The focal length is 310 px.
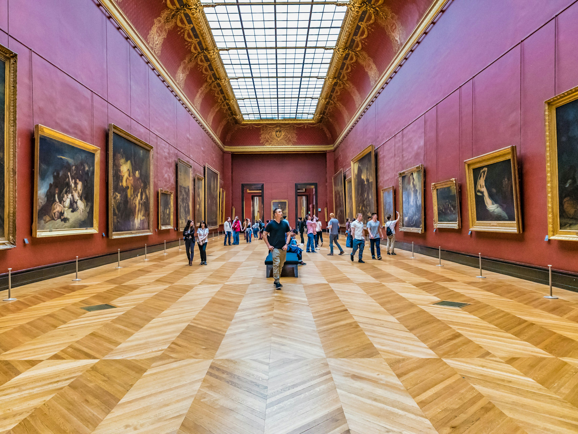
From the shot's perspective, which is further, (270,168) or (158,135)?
(270,168)

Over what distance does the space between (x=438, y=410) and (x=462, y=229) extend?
8893 mm

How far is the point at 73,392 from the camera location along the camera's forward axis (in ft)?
8.75

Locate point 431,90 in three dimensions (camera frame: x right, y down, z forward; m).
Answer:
(5.35, -4.79, 11.99)

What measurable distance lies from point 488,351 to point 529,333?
1.01 meters

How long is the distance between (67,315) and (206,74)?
18.4m

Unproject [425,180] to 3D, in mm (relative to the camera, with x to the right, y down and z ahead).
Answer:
(5325, -1434, 12438)

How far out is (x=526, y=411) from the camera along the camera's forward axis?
8.09ft

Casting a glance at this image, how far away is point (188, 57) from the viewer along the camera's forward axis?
16.9 m

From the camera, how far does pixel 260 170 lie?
31.5 m

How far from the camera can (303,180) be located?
104 ft

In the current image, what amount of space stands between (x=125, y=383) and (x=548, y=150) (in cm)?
829

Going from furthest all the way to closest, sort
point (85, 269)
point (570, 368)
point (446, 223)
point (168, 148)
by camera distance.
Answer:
point (168, 148), point (446, 223), point (85, 269), point (570, 368)

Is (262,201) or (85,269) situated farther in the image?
(262,201)

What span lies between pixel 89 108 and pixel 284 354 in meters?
9.90

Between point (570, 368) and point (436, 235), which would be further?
point (436, 235)

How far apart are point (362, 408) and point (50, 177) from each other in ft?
29.0

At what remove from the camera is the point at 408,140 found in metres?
13.8

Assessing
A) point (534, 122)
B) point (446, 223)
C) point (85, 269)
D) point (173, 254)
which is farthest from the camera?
point (173, 254)

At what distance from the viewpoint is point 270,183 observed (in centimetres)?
3140

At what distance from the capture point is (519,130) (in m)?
7.65

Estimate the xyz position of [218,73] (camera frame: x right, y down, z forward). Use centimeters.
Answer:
(-456, -918, 1990)

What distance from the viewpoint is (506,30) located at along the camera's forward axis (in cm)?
798
